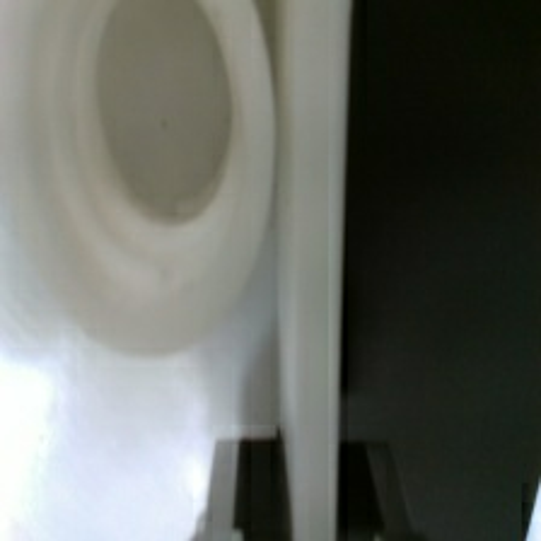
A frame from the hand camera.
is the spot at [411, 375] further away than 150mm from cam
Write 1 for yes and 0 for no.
0
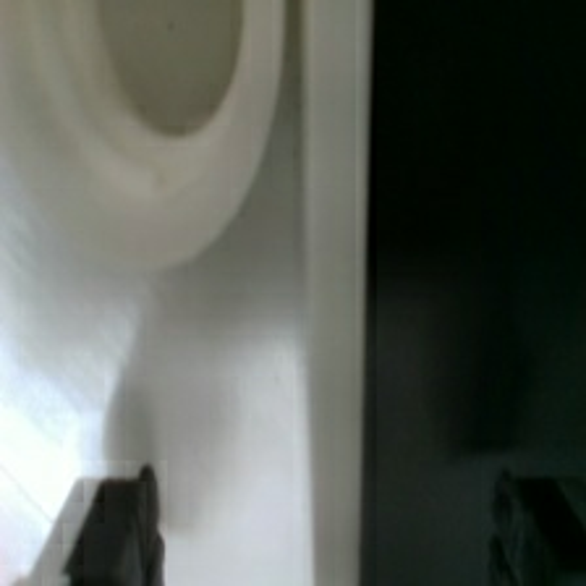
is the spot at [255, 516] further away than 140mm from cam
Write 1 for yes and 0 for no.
0
